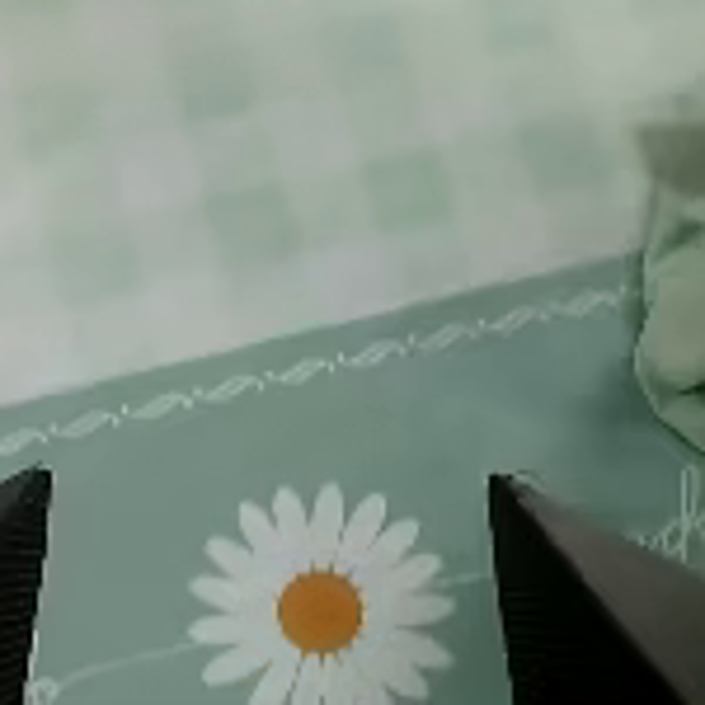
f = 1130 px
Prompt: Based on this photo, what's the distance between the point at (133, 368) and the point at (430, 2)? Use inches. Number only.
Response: 9.1

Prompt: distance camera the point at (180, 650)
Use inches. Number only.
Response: 19.6

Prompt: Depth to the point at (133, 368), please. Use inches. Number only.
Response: 20.3

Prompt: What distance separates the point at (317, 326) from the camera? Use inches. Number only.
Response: 20.7

